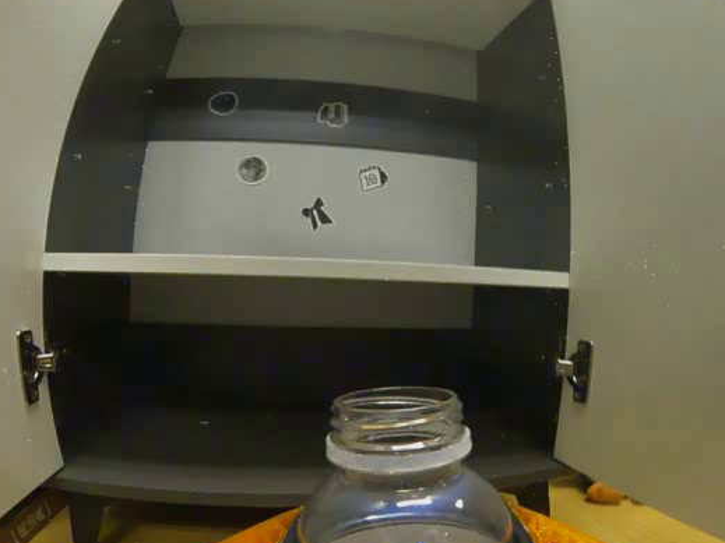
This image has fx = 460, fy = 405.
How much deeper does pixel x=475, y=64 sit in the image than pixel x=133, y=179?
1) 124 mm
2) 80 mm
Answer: 1) 124 mm
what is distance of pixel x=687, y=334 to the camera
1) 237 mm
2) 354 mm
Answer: 1) 237 mm
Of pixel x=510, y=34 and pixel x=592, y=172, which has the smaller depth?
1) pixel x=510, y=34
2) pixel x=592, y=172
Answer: 2) pixel x=592, y=172
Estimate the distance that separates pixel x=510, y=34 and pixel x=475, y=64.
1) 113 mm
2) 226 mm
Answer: 1) 113 mm
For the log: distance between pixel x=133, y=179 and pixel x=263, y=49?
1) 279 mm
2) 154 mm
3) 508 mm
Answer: 1) 279 mm
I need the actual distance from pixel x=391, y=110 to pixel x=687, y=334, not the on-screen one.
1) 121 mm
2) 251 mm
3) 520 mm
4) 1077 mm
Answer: 3) 520 mm
